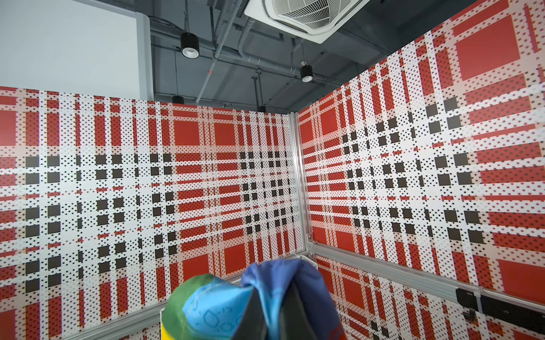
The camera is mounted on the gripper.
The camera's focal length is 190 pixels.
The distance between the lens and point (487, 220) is 33.9 centimetres.
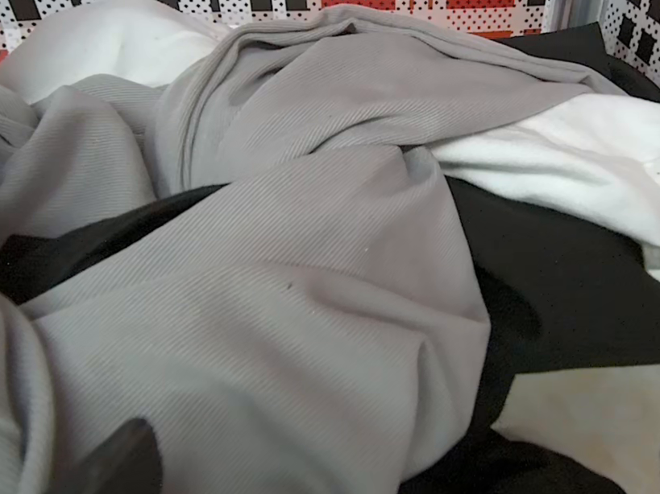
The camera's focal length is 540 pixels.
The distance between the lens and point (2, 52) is 49.0 centimetres.
